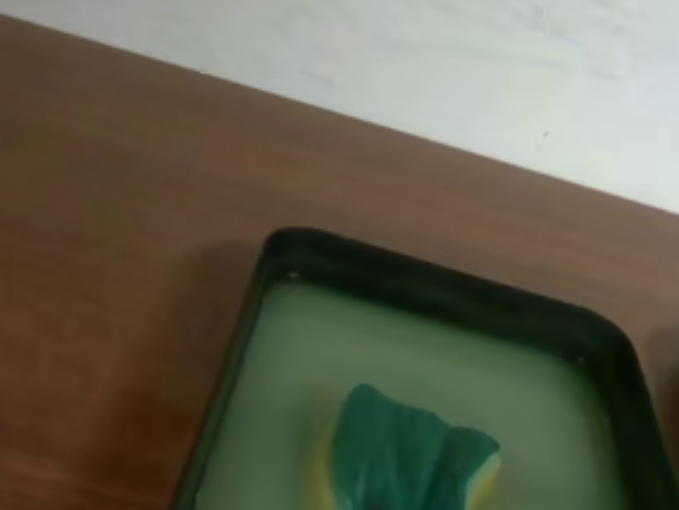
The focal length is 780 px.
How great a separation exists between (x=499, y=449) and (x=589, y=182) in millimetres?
376

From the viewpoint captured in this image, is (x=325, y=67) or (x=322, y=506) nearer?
(x=322, y=506)

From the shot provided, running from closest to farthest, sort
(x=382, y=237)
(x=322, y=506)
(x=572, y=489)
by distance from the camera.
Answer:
(x=322, y=506) → (x=572, y=489) → (x=382, y=237)

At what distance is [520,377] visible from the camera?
0.396m

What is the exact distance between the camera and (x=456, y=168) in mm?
595

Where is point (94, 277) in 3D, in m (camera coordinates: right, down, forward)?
(-0.117, 0.010, 0.375)

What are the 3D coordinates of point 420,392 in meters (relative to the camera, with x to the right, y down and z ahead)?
(0.038, 0.063, 0.367)

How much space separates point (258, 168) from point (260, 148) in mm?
28

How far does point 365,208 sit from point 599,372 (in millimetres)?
178

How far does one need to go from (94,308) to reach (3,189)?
104 mm

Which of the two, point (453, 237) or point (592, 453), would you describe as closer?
point (592, 453)

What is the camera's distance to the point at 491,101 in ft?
2.031

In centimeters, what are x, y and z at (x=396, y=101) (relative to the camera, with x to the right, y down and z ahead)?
(4.7, -12.6, 62.8)

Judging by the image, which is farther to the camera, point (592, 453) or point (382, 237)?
point (382, 237)

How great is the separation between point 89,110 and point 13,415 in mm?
266

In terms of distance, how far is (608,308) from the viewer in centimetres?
48.5

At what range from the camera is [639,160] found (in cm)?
63.1

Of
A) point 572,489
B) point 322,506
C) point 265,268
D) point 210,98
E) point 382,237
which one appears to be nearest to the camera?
point 322,506

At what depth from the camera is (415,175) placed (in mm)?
567

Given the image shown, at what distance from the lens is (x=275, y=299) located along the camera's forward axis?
1.290 ft

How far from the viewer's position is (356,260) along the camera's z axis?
407 millimetres

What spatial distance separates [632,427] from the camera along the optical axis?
1.223ft

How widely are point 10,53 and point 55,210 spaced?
0.658ft
